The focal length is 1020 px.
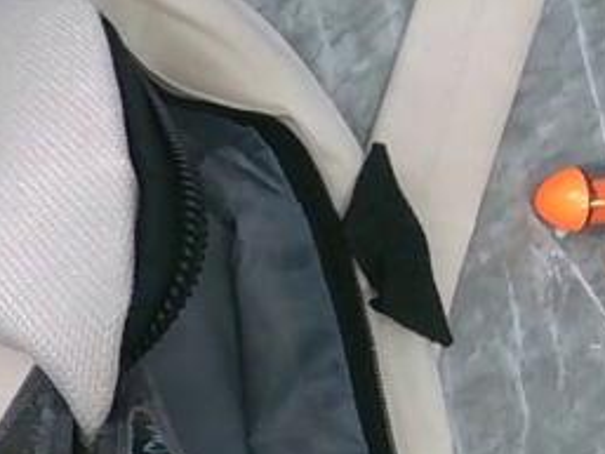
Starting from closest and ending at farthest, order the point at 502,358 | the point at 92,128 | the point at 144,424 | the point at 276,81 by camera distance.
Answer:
the point at 144,424 → the point at 92,128 → the point at 276,81 → the point at 502,358

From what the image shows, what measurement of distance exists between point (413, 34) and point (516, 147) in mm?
59

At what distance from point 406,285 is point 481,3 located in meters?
0.130

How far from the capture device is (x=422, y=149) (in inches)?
15.41

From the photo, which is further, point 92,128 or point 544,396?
point 544,396

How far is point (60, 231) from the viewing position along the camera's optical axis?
14.0 centimetres

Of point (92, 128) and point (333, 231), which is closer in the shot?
point (92, 128)

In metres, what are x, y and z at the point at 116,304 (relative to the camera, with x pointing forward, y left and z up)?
(0.134, 0.025, -0.010)

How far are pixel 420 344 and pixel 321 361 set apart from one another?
4.0cm

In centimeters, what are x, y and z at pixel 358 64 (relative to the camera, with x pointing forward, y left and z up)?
(39.5, -2.0, 6.1)

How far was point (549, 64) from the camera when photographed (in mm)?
416

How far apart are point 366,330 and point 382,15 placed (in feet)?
0.426

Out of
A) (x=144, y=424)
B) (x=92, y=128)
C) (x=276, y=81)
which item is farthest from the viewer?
(x=276, y=81)

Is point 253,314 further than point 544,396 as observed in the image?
No

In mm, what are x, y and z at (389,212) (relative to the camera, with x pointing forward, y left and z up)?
(338, -27, 4)

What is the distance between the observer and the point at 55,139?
0.485 ft

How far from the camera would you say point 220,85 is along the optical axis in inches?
12.67

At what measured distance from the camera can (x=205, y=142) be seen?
0.324 m

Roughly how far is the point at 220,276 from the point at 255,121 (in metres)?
0.053

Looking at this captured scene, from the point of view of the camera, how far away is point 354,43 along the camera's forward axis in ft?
1.297

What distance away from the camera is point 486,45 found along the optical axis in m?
0.406

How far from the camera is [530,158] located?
40.7 centimetres
